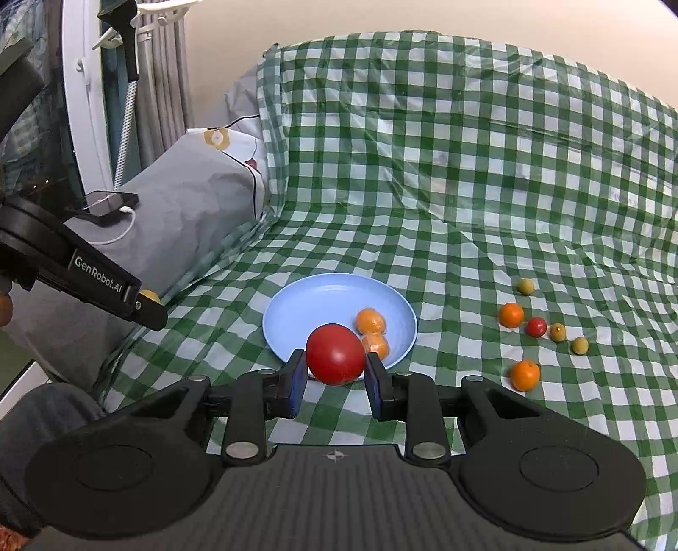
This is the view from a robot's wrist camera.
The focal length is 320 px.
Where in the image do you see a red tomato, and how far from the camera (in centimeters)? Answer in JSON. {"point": [335, 354], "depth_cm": 13.5}
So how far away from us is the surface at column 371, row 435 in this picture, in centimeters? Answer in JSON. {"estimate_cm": 28.9}
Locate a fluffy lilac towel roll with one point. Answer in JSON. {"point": null}
